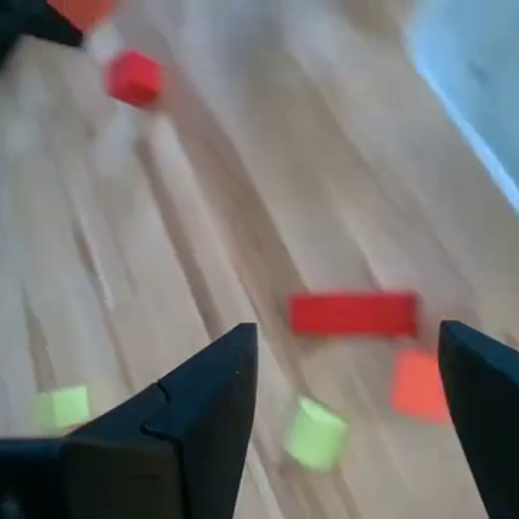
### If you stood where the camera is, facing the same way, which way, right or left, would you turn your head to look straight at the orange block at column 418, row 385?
right

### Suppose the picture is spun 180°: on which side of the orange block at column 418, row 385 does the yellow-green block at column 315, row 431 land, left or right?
right

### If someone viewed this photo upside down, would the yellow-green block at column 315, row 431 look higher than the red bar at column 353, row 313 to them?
yes

